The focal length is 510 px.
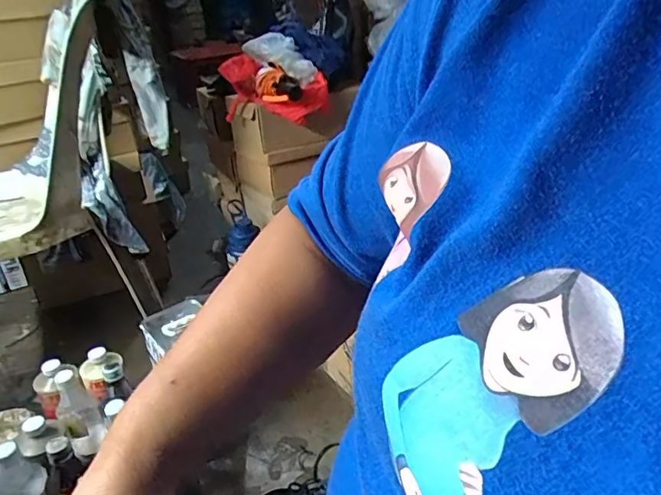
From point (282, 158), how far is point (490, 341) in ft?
3.151

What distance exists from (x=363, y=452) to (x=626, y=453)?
0.099 meters

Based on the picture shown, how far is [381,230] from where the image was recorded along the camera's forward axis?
282 millimetres

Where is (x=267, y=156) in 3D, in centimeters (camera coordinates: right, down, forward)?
(-13.2, -18.9, 105.6)

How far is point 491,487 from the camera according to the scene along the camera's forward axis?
0.456ft

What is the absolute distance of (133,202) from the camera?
4.243ft

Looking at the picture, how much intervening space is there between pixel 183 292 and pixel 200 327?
109.4 cm

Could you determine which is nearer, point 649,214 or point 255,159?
point 649,214

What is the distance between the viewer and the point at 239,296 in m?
0.307

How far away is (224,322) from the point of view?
30.3 cm

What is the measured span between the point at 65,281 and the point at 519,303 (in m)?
1.357

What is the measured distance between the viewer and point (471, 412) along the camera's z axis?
0.149 metres

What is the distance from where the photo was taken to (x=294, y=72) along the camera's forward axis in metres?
1.068

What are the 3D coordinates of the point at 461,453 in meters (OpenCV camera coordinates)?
(0.038, 0.060, 0.147)

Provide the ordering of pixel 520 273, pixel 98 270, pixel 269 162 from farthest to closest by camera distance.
pixel 98 270 > pixel 269 162 > pixel 520 273

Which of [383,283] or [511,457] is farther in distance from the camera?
[383,283]

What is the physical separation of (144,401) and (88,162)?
0.897 meters

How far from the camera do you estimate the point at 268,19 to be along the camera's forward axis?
2402mm

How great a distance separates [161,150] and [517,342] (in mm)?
963

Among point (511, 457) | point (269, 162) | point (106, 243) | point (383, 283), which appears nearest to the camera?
point (511, 457)

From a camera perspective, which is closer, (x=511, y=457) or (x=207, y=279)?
(x=511, y=457)

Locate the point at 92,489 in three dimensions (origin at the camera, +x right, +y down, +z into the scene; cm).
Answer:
(-12.1, 12.3, 25.7)

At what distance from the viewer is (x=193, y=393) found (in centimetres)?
28.8
